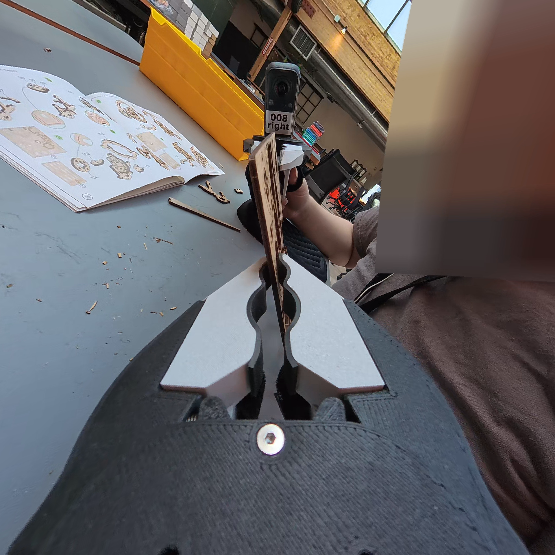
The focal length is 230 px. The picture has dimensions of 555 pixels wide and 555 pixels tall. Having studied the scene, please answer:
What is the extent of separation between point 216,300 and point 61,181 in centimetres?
17.4

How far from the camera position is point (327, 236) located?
0.445m

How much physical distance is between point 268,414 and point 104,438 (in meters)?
0.132

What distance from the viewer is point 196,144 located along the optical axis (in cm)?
43.1

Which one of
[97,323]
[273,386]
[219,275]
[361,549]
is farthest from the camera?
[219,275]

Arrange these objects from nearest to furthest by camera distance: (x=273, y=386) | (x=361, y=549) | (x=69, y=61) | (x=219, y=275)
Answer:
(x=361, y=549) < (x=273, y=386) < (x=219, y=275) < (x=69, y=61)

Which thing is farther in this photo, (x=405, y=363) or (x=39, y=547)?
(x=405, y=363)

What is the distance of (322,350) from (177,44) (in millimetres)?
638

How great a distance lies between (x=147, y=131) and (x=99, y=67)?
18.1 cm

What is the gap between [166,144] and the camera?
314 millimetres

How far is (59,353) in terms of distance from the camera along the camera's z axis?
112mm

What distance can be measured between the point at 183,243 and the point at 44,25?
411 mm

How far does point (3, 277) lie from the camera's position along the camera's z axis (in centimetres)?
11.6

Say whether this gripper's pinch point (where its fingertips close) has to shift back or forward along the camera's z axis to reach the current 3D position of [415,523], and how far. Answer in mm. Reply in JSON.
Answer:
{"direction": "back", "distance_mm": 113}

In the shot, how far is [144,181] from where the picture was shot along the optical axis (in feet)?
0.731

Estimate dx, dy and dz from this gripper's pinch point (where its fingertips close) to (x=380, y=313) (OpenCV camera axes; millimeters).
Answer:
(140, 63, 161)

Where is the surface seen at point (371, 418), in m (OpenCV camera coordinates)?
(0.023, 0.035, 0.057)

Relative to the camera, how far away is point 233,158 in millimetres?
537

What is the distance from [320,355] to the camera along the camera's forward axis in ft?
0.239

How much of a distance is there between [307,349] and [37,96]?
30.7cm

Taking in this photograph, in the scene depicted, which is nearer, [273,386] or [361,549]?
[361,549]

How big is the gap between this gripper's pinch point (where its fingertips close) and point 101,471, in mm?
123

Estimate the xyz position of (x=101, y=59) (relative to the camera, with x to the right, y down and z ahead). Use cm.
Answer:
(-29.2, -36.1, 38.6)

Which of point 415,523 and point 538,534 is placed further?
point 538,534

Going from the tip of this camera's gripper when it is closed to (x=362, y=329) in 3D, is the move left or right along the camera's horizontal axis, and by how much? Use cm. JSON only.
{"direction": "right", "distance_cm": 3.0}

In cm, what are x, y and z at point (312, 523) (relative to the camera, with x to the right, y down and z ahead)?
(0.6, 4.2, 4.0)

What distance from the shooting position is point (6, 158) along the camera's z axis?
15.7 centimetres
